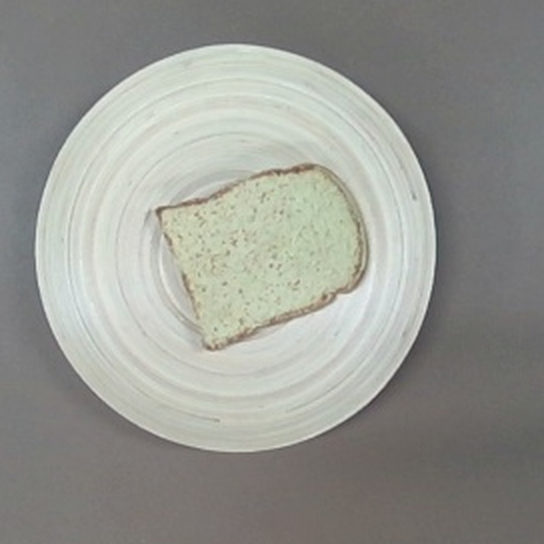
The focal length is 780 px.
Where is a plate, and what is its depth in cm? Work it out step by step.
Position in the image: (209, 117)
Edges: (235, 47), (235, 451)
Span in pixels = 451 - 47 = 404 px
Real span: about 30.1 cm
Depth = focal length * real span / span in pixels = 780 * 30.1 / 404 = 58.1 cm
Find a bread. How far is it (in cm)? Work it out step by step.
Position in the image: (267, 251)
Edges: (182, 281), (361, 216)
Span in pixels = sqrt((361 - 182)^2 + (281 - 216)^2) = 190 px
Real span: about 14.4 cm
Depth = focal length * real span / span in pixels = 780 * 14.4 / 190 = 59.1 cm
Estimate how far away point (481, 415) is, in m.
0.645
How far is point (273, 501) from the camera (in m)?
0.661
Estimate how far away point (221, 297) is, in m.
0.599
